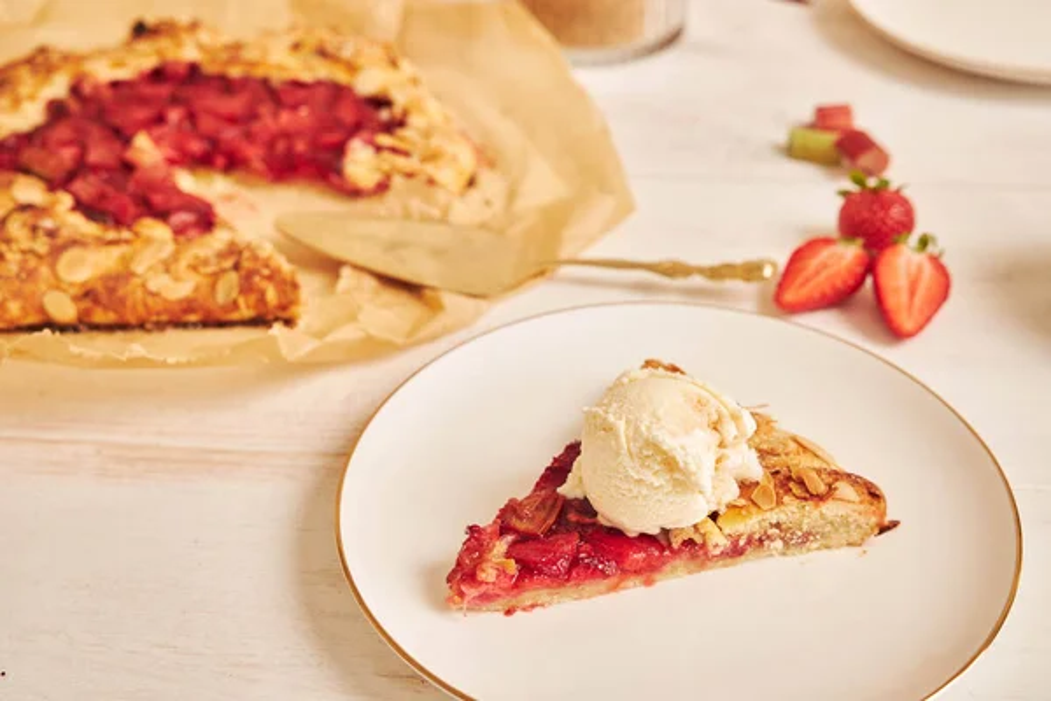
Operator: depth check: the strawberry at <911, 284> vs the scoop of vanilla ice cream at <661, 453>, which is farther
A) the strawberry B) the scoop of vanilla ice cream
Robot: A
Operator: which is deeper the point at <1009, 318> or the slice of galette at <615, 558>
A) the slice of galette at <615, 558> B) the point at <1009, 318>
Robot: B
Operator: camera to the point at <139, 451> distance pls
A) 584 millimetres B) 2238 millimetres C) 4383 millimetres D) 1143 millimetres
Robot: A
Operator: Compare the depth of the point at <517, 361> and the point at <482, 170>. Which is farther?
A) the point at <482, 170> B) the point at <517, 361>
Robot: A
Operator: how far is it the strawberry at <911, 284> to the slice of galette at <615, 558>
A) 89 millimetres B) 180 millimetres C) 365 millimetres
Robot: B
